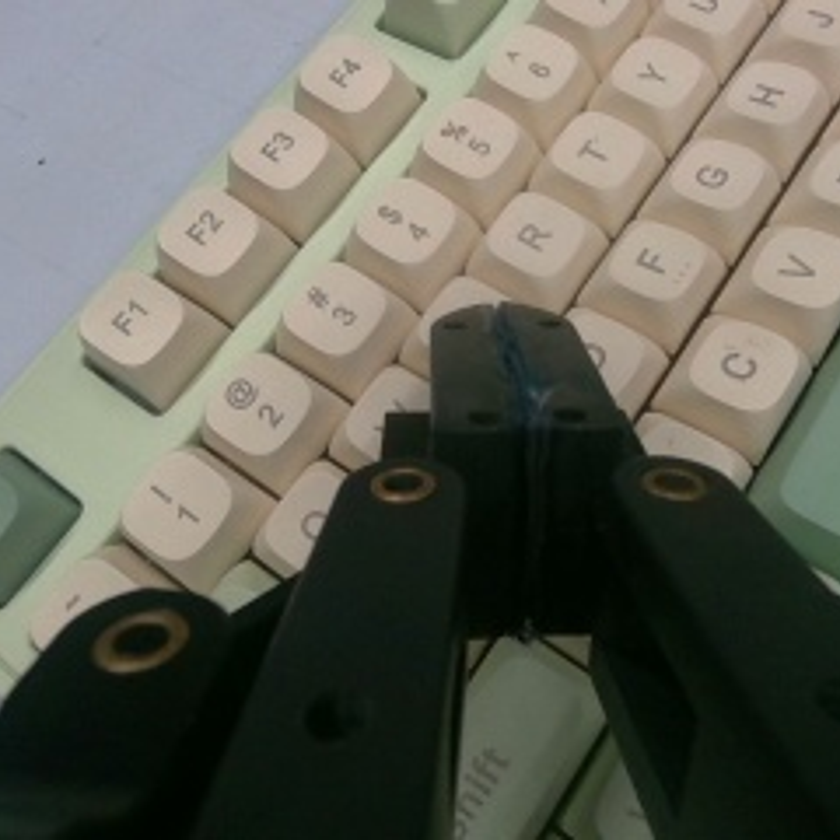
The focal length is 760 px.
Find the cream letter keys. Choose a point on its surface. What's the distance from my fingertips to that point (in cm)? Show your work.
Where the fingertips would meet: pixel (489, 388), depth ~ 10.8 cm
Cream letter keys: pixel (691, 264), depth ~ 11.6 cm
Ahead = object depth - fingertip depth = 11.6 - 10.8 = 0.8 cm
Right of the fingertips ~ 3.1 cm
Down from the fingertips ~ -1.9 cm
Total distance = sqrt(ahead**2 + right**2 + down**2) = sqrt(0.8**2 + 3.1**2 + (-1.9)**2) = 3.7 cm
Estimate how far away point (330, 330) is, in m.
0.117
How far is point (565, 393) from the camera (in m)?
0.086
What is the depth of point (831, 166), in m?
0.119
